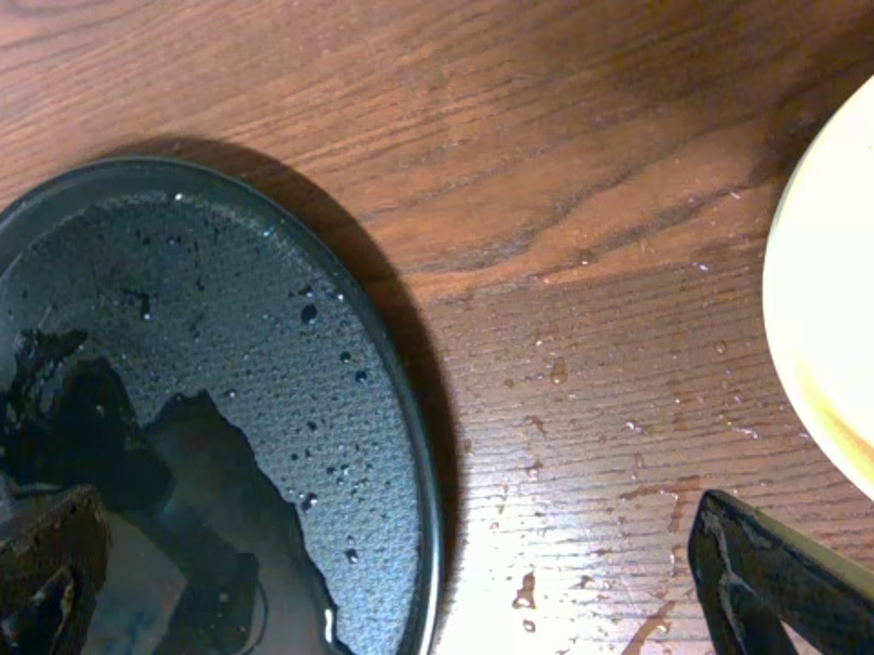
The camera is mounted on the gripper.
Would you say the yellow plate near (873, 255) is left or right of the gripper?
right
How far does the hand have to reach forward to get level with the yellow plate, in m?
0.125 m
